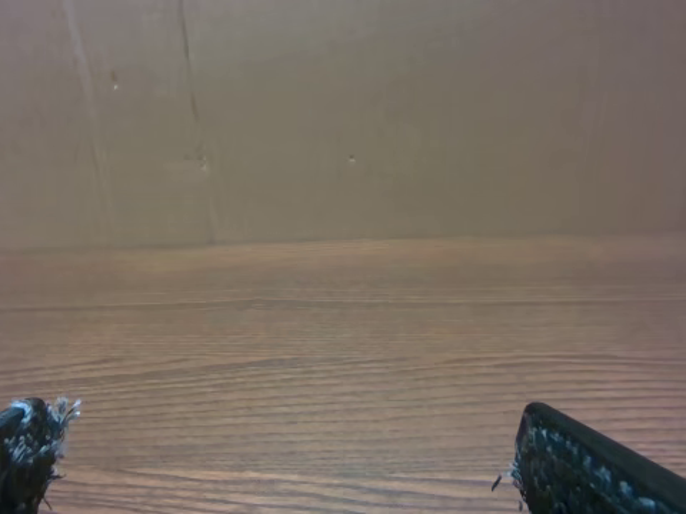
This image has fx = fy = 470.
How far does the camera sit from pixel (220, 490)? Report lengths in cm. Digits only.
28.9
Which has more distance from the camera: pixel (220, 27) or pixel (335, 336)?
pixel (220, 27)
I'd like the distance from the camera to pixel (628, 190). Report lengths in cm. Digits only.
62.3
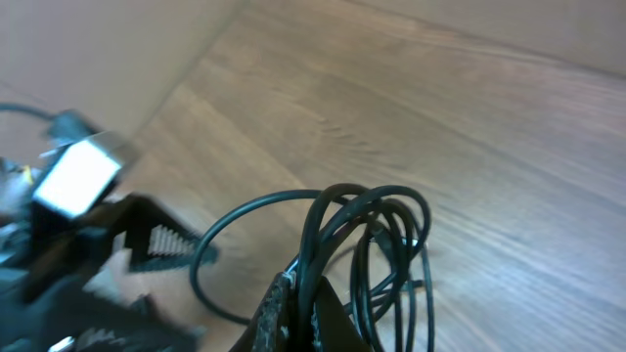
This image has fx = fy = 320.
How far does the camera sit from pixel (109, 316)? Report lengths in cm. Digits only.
15.4
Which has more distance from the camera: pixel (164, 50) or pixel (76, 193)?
pixel (164, 50)
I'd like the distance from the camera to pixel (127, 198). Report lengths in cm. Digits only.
25.1
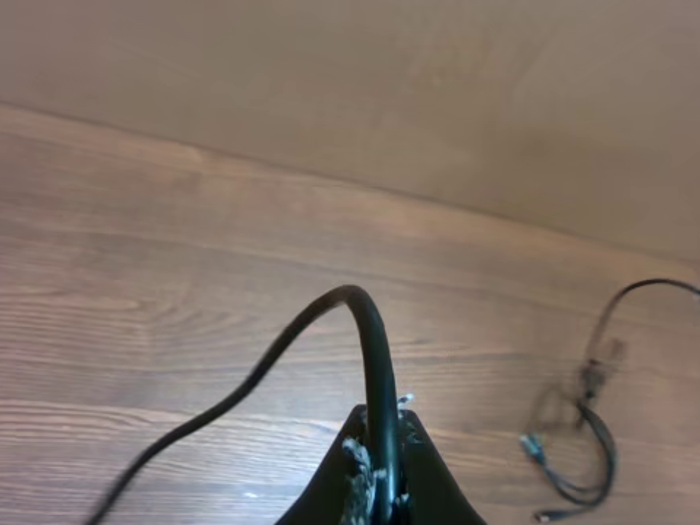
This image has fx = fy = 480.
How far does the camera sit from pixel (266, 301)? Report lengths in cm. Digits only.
62.6
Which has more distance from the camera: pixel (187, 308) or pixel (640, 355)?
pixel (640, 355)
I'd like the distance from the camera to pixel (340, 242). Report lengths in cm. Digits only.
70.5
